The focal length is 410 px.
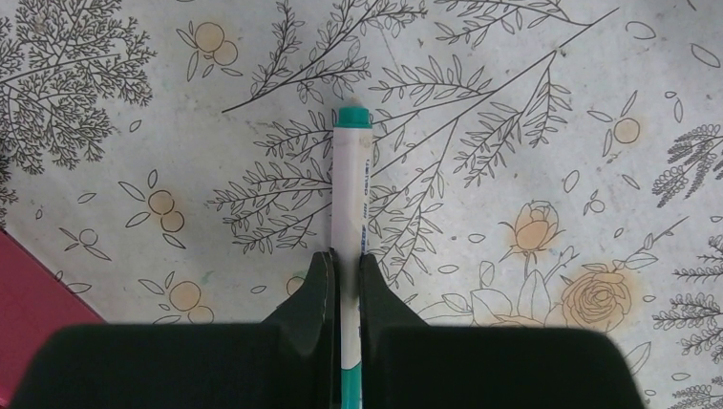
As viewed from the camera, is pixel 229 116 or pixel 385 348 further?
pixel 229 116

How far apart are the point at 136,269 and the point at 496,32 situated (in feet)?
0.51

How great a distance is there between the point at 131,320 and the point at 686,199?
214 millimetres

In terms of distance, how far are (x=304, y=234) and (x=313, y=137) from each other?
0.04m

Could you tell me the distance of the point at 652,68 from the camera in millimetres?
143

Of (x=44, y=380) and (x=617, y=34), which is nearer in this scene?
(x=44, y=380)

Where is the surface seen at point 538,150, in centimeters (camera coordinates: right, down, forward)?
(6.3, -1.9, 14.7)

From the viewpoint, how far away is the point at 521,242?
153 mm

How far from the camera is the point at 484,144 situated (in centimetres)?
14.7

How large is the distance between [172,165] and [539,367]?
144mm

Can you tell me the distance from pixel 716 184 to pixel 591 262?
0.171ft

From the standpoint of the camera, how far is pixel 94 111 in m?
0.14

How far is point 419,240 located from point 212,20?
0.346 feet

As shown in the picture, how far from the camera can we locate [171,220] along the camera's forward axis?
0.15 m

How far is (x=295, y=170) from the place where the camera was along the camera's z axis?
5.81 inches

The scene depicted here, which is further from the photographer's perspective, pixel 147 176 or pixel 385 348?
pixel 147 176

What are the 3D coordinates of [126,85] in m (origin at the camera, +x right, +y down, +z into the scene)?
(-0.082, -0.042, 0.142)

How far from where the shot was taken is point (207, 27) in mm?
139

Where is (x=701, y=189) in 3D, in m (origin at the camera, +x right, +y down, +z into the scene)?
(0.124, -0.005, 0.150)

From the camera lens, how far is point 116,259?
153 millimetres

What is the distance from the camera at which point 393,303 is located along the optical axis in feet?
0.31
